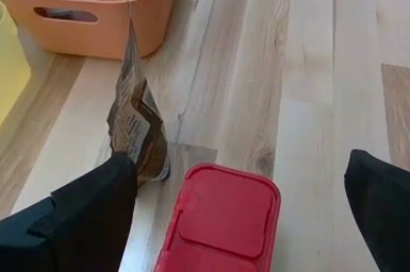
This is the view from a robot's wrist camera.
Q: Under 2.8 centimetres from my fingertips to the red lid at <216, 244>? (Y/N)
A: N
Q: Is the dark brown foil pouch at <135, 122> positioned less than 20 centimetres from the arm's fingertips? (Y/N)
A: Y
